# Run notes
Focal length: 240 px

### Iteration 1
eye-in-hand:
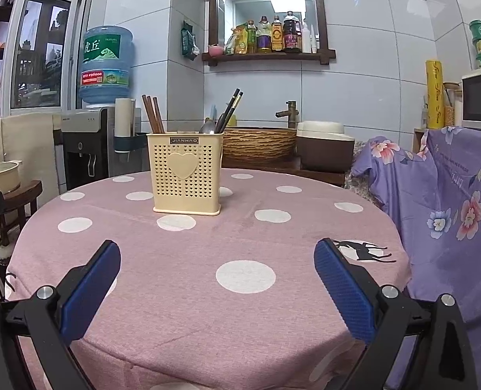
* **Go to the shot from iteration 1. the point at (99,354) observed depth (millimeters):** 148
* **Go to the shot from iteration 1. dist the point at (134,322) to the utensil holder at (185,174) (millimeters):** 295

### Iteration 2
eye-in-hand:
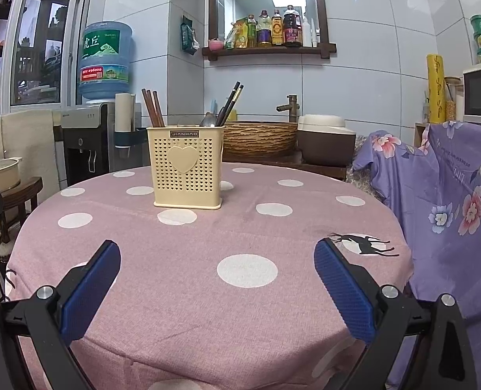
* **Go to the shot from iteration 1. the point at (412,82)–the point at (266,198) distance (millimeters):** 1204
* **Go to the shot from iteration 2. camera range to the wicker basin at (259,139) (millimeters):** 946
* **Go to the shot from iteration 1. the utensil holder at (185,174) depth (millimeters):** 437
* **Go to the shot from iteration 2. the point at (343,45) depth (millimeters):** 1061
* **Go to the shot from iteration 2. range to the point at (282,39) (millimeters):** 1070
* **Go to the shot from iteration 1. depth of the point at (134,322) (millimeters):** 190
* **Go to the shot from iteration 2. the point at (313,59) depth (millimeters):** 1137
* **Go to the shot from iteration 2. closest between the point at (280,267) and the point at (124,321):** point at (124,321)
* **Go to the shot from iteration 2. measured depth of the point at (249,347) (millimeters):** 171
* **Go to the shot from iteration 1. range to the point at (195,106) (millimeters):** 1307
